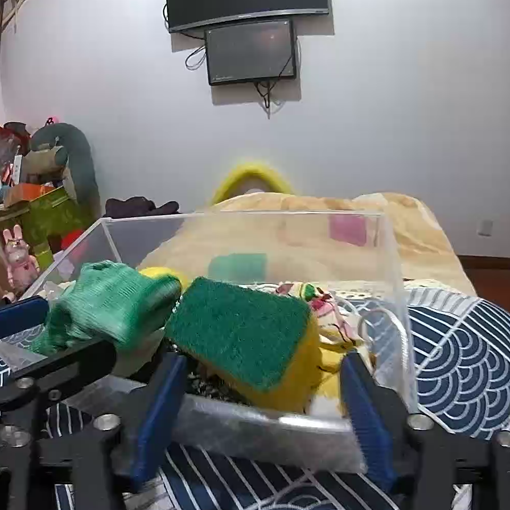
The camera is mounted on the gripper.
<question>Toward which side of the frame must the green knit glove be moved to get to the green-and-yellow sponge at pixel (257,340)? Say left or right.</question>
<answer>right</answer>
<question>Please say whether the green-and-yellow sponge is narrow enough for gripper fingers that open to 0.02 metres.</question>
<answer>No</answer>
